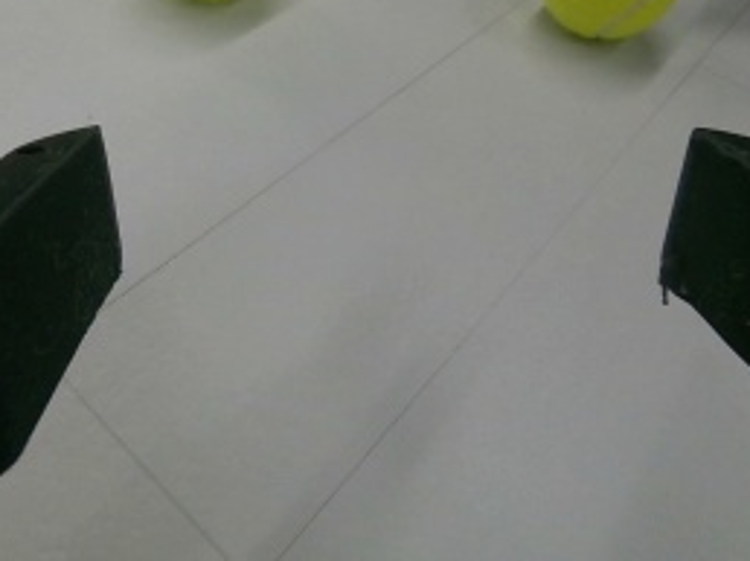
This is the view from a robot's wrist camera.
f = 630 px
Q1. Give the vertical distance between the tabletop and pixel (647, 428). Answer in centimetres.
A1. 0.0

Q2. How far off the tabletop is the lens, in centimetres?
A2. 17.9

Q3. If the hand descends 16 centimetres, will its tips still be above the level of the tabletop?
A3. No

